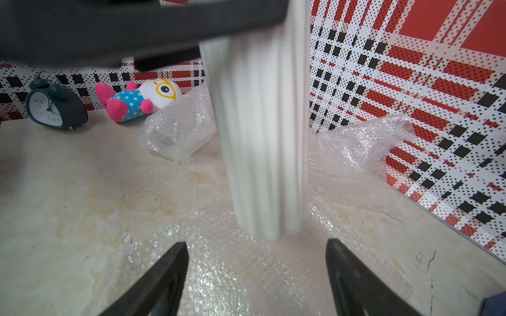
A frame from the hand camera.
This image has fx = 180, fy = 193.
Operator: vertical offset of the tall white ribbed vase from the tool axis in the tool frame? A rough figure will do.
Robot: Up by 6 cm
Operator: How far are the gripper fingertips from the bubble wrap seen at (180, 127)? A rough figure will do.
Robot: About 34 cm
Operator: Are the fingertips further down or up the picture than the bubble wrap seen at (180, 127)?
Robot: Down
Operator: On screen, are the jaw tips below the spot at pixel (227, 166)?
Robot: Yes
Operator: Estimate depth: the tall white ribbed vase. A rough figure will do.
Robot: About 9 cm
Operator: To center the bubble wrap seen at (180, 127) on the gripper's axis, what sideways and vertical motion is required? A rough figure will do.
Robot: Left by 16 cm, down by 3 cm
